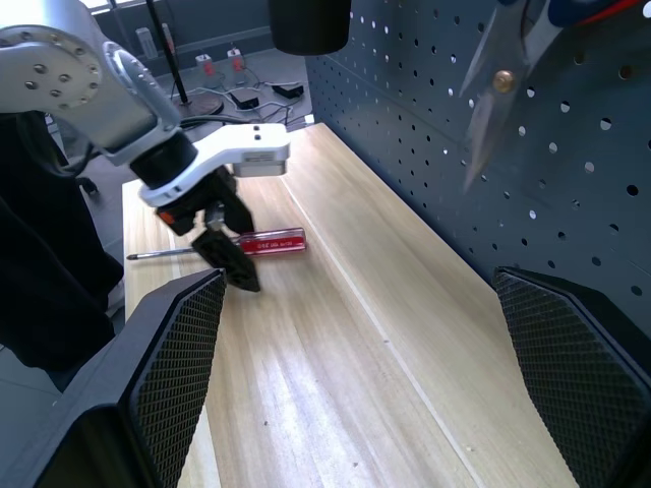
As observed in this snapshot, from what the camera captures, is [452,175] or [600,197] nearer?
[600,197]

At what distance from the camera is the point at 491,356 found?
278 millimetres

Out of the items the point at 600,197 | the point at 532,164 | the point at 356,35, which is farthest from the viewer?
the point at 356,35

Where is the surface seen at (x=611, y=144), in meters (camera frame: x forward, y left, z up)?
(0.188, -0.138, 0.047)

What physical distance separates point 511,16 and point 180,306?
22.5 cm

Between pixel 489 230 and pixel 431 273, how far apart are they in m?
0.06

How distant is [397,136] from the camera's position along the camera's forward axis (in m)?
0.39

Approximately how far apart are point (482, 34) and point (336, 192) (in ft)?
0.76

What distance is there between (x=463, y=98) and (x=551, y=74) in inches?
2.99

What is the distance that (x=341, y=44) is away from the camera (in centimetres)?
30.0

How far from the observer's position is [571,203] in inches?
8.75

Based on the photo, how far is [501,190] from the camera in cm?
27.3

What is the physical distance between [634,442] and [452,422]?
0.21 meters

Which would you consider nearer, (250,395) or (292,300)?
(250,395)

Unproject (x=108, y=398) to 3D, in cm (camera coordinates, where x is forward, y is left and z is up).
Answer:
(5.7, 3.1, -2.2)

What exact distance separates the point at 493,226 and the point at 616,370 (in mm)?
249

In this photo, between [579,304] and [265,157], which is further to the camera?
[265,157]

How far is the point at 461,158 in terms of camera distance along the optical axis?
304mm

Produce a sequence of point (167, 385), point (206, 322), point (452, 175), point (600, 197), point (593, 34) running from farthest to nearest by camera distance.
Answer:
point (452, 175), point (600, 197), point (593, 34), point (206, 322), point (167, 385)

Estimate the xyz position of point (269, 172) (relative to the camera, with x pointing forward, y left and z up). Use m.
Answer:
(0.307, 0.039, 0.055)

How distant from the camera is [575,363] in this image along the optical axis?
73mm

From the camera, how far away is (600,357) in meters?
0.07

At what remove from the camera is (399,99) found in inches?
14.16
